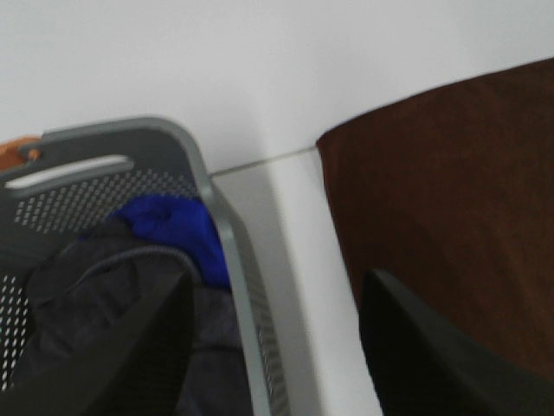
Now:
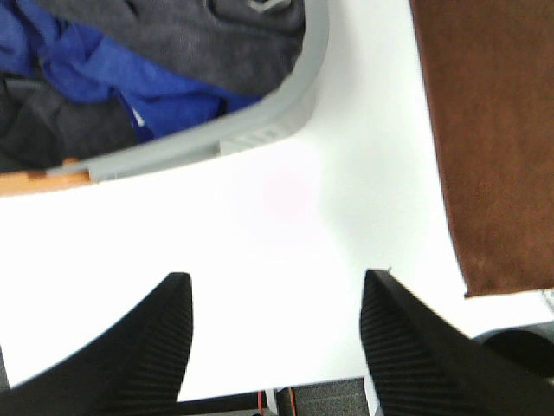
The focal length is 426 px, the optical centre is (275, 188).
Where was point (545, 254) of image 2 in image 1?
out of view
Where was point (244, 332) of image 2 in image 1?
out of view
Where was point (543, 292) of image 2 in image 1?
out of view
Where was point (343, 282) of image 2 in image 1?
out of view
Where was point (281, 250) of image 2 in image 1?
out of view
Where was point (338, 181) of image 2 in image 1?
out of view
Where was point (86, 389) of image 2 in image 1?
on the gripper
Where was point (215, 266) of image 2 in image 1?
out of view
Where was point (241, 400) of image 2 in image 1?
out of view
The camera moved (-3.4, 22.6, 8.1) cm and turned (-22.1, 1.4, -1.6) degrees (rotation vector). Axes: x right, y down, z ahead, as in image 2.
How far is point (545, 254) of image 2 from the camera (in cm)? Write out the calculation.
Match in image 1: out of view, so can't triangulate
Estimated depth ≈ 34.4 cm
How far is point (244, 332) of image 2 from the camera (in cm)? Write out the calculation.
Match in image 1: out of view, so can't triangulate
Estimated depth ≈ 38.2 cm
